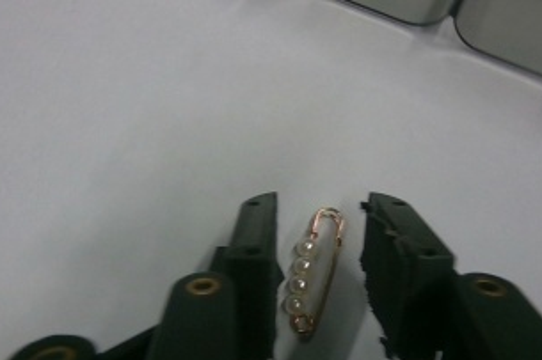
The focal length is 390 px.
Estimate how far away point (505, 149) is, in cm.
13.5
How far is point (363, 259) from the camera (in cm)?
11.4
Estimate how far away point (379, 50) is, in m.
0.15
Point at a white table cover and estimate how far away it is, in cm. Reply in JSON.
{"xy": [89, 116], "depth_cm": 13.3}
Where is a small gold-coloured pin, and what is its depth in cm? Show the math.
Pixel: (313, 270)
Endpoints: (295, 332), (328, 209)
Size in the image = √((328 − 295)² + (332 − 209)²) = 127 px
True size ≈ 3.9 cm
Depth = focal length × true size / size in the image = 390 × 3.9 / 127 = 12.0 cm
